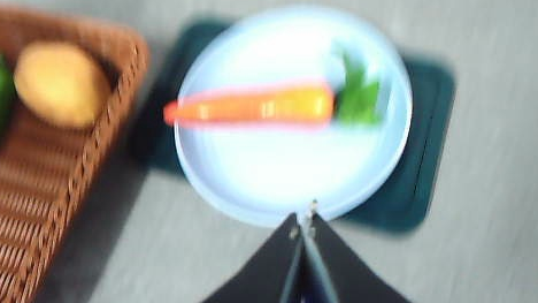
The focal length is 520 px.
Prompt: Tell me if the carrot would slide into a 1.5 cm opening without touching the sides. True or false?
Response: false

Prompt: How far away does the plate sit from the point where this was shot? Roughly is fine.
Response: 44 cm

